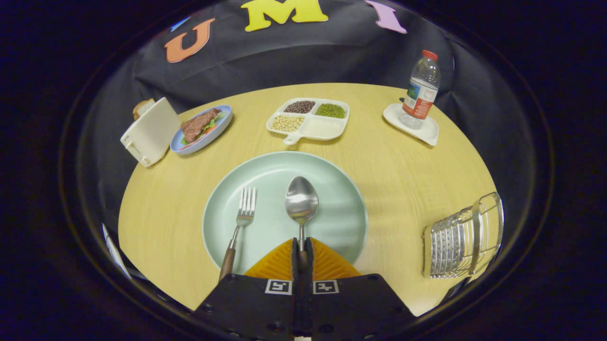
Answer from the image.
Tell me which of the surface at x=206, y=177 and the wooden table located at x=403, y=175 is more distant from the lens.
surface at x=206, y=177
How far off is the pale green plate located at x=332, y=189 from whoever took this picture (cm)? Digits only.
19.7
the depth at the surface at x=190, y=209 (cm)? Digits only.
19.9
